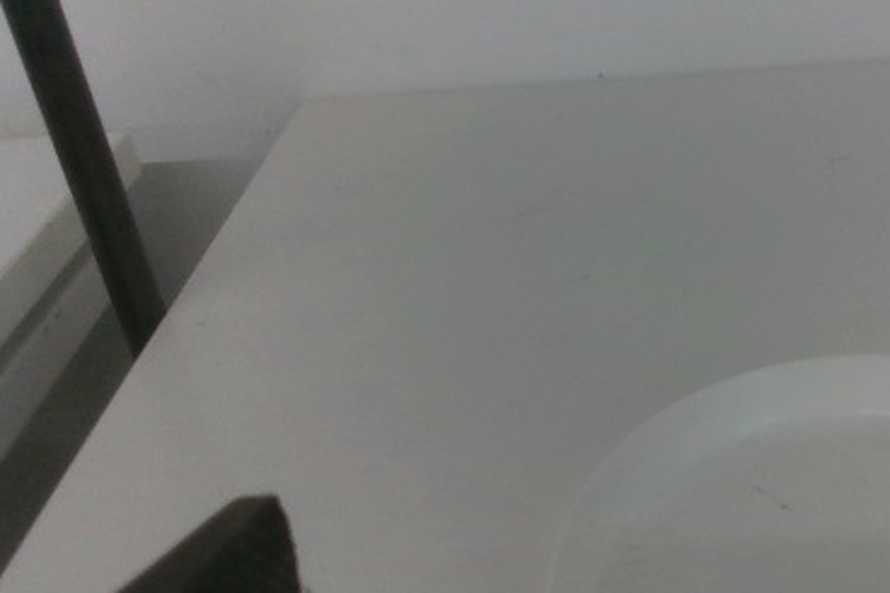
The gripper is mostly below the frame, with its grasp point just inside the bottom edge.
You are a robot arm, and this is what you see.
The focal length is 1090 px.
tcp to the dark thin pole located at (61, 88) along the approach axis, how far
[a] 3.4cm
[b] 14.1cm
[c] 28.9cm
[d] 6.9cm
c
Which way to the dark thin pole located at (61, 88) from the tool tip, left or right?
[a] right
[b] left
b
